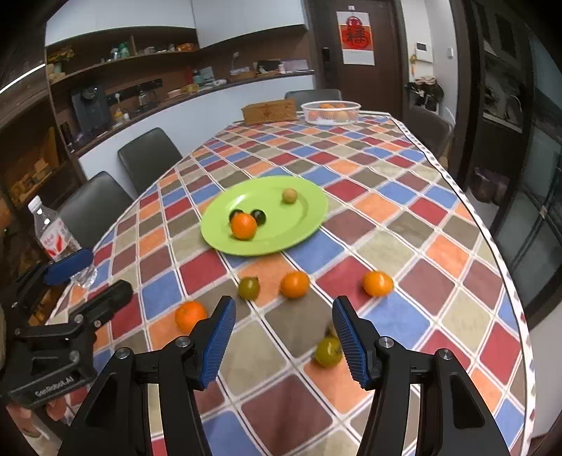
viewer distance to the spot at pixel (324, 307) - 23.1 centimetres.
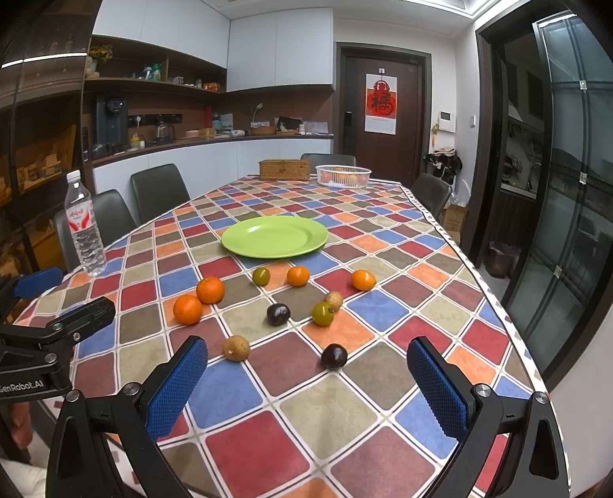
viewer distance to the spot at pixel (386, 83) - 205.6 centimetres.
